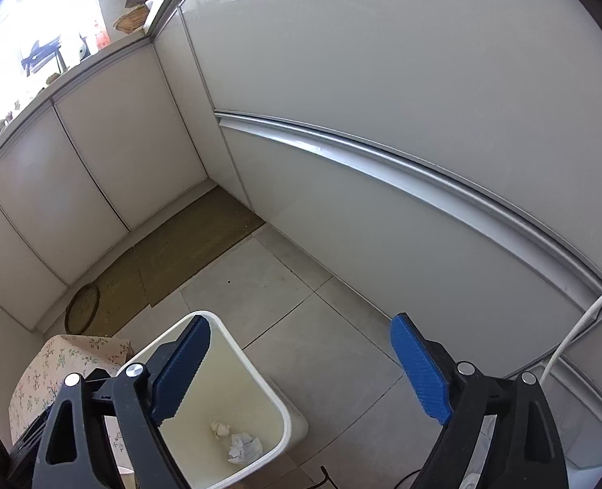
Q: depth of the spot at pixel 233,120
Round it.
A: around 47 centimeters
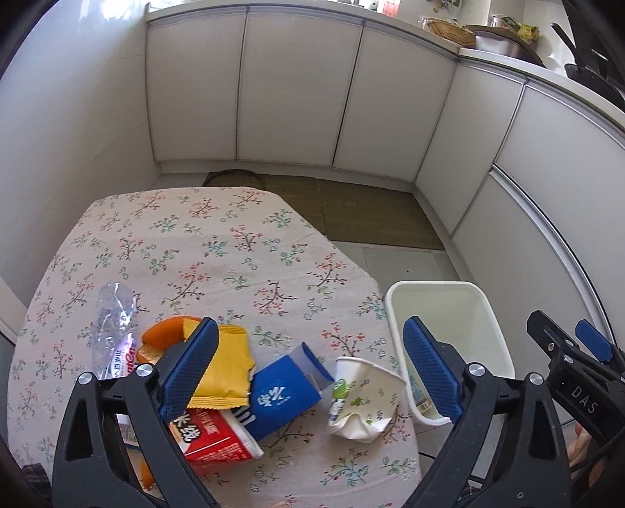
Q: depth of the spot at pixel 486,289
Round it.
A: around 59 centimeters
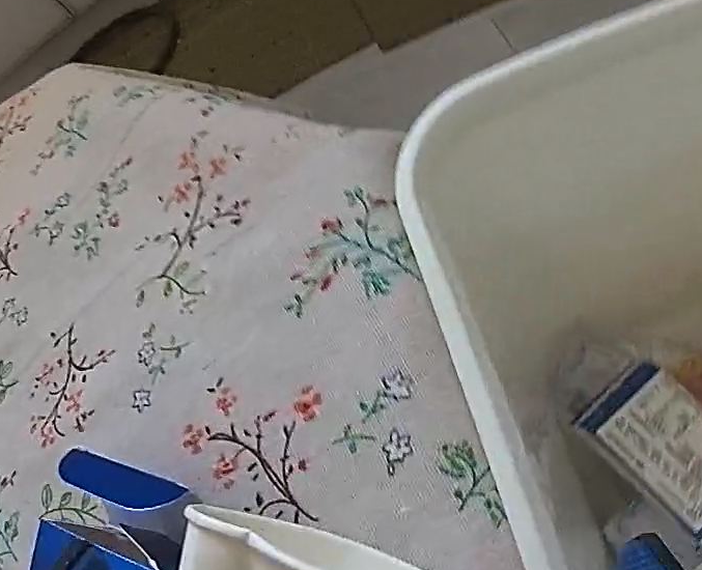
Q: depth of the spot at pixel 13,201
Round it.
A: around 34 centimeters
